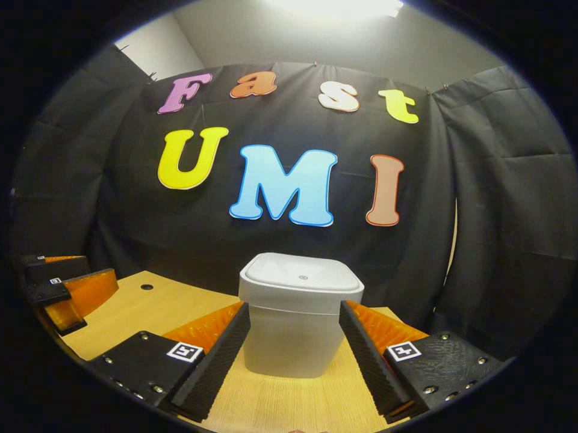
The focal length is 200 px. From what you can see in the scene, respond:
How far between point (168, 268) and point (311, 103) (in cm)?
96.8

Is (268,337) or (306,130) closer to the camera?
(268,337)

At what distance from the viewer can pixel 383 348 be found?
2.71 inches

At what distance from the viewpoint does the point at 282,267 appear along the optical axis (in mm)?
322

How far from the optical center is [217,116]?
2.156 feet

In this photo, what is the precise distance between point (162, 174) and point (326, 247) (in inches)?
28.04

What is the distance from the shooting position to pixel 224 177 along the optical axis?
0.635m

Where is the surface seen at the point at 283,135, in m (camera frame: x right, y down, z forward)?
(-0.023, -0.339, 0.639)

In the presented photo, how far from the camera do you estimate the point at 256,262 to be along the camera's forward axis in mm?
332

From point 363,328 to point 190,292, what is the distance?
0.686 metres

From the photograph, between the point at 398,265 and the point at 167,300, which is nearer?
the point at 167,300

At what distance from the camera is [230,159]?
2.092 ft

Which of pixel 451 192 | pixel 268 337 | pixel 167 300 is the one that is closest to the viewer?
pixel 268 337

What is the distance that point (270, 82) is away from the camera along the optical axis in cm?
66.8

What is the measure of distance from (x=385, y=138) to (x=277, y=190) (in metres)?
0.500

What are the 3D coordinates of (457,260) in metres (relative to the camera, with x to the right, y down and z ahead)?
(0.670, 0.193, 0.519)

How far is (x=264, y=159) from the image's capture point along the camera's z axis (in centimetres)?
62.1
